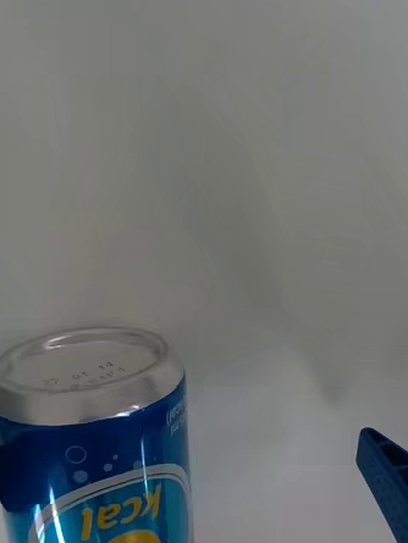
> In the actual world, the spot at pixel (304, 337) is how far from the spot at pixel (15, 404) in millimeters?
87 millimeters
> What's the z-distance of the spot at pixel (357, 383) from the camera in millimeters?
153 millimeters
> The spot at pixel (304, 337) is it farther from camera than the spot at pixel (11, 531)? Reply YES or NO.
YES
